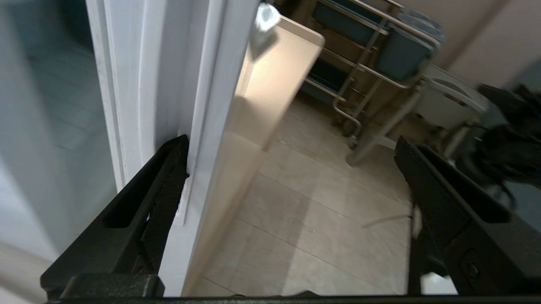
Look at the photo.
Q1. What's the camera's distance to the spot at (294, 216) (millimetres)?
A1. 1463mm

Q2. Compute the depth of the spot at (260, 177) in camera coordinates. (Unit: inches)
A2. 60.1in

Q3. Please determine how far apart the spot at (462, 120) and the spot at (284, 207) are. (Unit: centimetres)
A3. 107.9cm

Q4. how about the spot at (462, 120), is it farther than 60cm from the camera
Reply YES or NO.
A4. YES

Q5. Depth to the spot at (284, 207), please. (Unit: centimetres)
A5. 147.2cm

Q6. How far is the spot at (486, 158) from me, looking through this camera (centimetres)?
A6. 50.3cm

